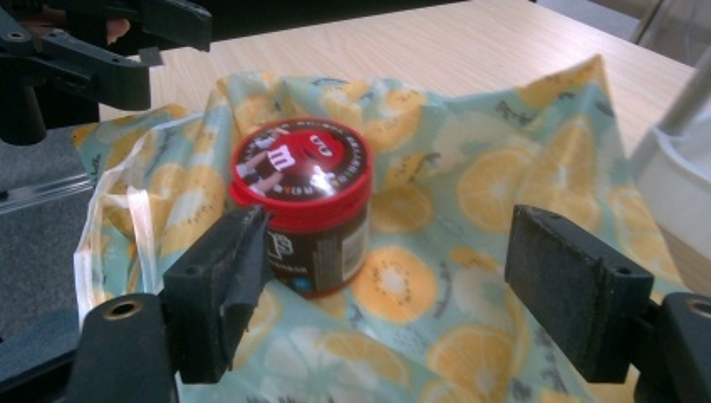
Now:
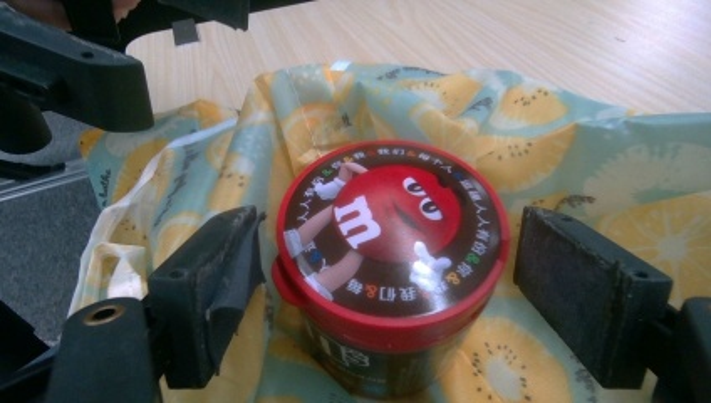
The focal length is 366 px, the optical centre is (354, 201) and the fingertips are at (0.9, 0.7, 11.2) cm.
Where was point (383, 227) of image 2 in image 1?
[296, 159]
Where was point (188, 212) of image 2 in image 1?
[171, 161]
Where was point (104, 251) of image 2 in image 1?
[105, 201]
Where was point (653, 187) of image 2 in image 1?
[466, 141]
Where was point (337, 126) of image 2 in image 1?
[272, 111]
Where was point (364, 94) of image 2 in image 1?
[288, 89]
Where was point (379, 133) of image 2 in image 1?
[299, 114]
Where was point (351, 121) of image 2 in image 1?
[281, 107]
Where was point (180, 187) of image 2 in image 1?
[164, 151]
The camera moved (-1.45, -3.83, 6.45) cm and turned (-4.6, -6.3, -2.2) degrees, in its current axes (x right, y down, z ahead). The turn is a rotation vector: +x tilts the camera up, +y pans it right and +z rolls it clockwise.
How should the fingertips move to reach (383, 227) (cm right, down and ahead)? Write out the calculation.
Same point in image 1: (296, 159)
Lens distortion: small
With the camera's turn undone = (296, 159) rotated by (4.6, 6.3, 2.2) degrees = (338, 128)
Parallax in y = 128 − 227 = -99 px
Pixels from centre = 128 − 201 = -73 px
Depth = (focal length × move down − pixels from centre × move ahead) ÷ parallax = (366 × (-3.83) − (-73) × 6.45) ÷ (-99) = (-1401.78 − (-470.85)) ÷ (-99) = -930.93 ÷ (-99) = 9.4 cm
Right of the camera = (x − centre x) × depth ÷ focal length = (383 − 354) × 9.4 ÷ 366 = 0.7 cm
Down from the camera = (y − centre y) × depth ÷ focal length = (227 − 201) × 9.4 ÷ 366 = 0.7 cm
From the fingertips = (right, down, depth) − fingertips = (0.7, 0.7, 9.4) − (0.9, 0.7, 11.2) = (-0.2, 0.0, -1.8) cm
If I closed now, would that point be between the fingertips? yes
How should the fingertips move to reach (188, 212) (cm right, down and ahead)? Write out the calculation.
Same point in image 1: (171, 161)
Lens distortion: small
With the camera's turn undone = (171, 161) rotated by (4.6, 6.3, 2.2) degrees = (219, 127)
Parallax in y = 127 − 212 = -85 px
Pixels from centre = 127 − 201 = -74 px
Depth = (focal length × move down − pixels from centre × move ahead) ÷ parallax = (366 × (-3.83) − (-74) × 6.45) ÷ (-85) = (-1401.78 − (-477.3)) ÷ (-85) = -924.48 ÷ (-85) = 10.9 cm
Right of the camera = (x − centre x) × depth ÷ focal length = (188 − 354) × 10.9 ÷ 366 = -4.9 cm
Down from the camera = (y − centre y) × depth ÷ focal length = (212 − 201) × 10.9 ÷ 366 = 0.3 cm
From the fingertips = (right, down, depth) − fingertips = (-4.9, 0.3, 10.9) − (0.9, 0.7, 11.2) = (-5.8, -0.4, -0.3) cm
If I closed now, would that point be between the fingertips? no
